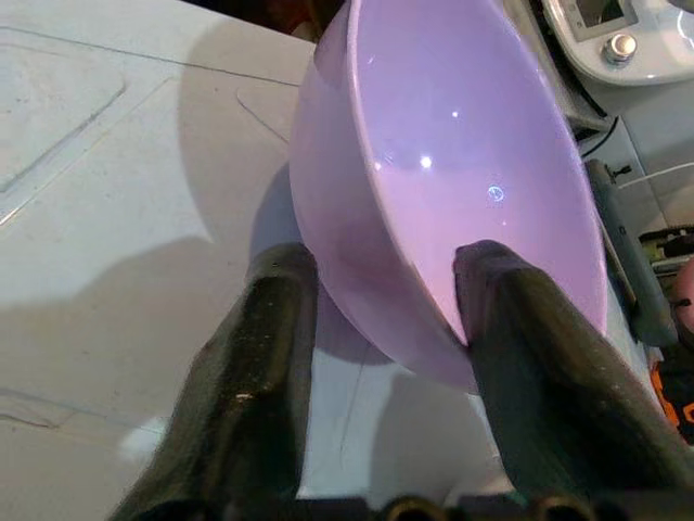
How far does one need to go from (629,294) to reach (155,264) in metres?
0.475

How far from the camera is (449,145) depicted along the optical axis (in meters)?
0.198

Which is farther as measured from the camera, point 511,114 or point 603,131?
point 603,131

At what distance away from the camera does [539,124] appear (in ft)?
0.633

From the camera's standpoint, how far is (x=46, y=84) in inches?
4.54

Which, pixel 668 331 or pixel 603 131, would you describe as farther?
pixel 603 131

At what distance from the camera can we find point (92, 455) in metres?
0.089

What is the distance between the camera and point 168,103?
0.139 metres

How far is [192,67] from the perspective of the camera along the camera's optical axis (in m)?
0.151

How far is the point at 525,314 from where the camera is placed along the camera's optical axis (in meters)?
0.069

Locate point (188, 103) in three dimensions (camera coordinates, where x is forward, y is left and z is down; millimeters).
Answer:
(143, 52, -49)

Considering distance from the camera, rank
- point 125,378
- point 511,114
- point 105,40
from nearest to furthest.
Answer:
point 125,378 → point 105,40 → point 511,114

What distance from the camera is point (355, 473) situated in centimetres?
13.5

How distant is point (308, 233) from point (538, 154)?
13.4 centimetres

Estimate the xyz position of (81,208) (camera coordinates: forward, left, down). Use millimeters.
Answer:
(108, 65, -11)

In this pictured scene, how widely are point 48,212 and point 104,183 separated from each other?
0.016 m

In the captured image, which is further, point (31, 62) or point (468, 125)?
point (468, 125)

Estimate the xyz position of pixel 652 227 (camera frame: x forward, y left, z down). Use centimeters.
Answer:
(80.4, -56.2, -4.6)

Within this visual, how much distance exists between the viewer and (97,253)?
0.105m

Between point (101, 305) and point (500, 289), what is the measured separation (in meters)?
0.087

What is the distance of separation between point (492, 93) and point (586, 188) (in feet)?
0.195

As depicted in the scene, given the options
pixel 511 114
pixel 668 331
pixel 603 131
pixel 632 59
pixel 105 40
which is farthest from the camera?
pixel 603 131

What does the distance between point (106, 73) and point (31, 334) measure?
0.079 metres
